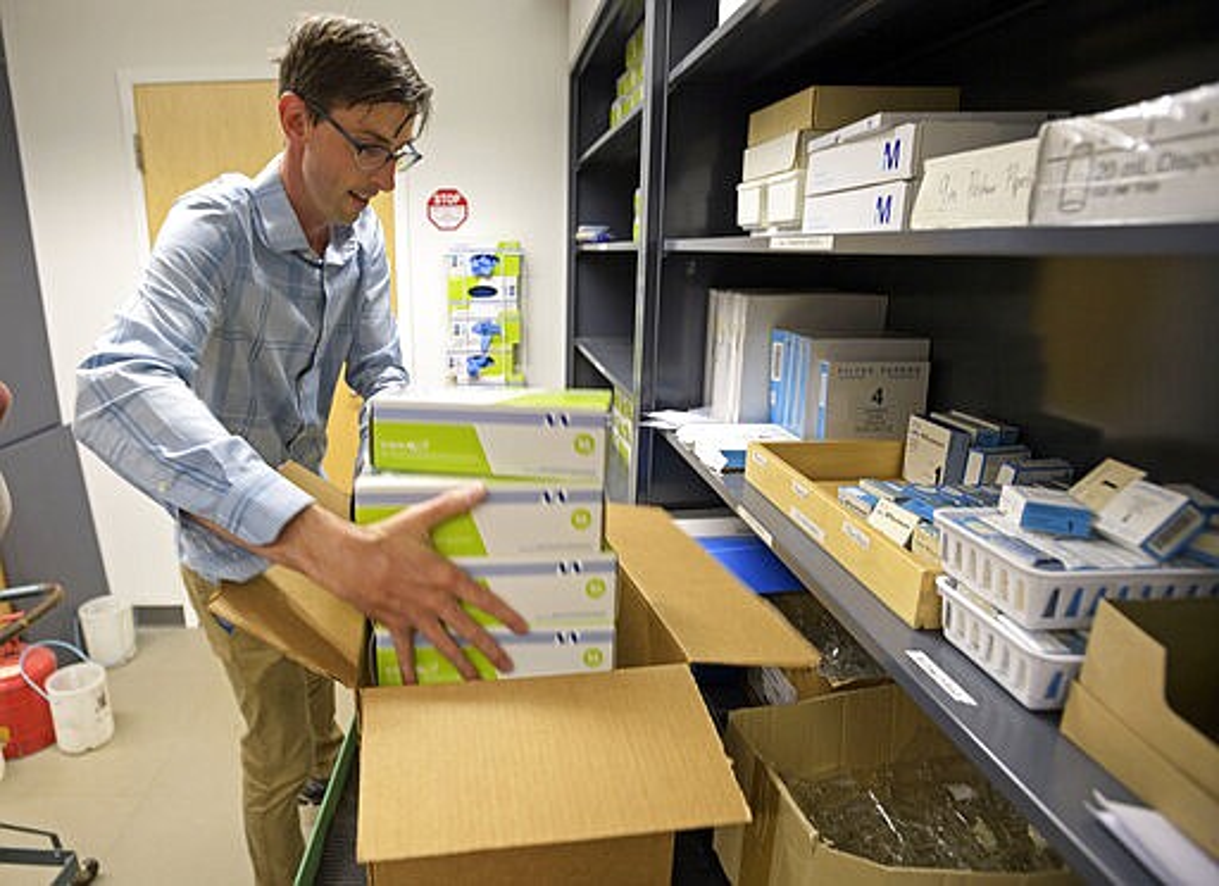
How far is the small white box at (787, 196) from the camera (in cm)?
117.0
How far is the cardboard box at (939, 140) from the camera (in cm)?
84.0
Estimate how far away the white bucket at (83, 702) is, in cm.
226.2
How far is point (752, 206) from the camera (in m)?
1.312
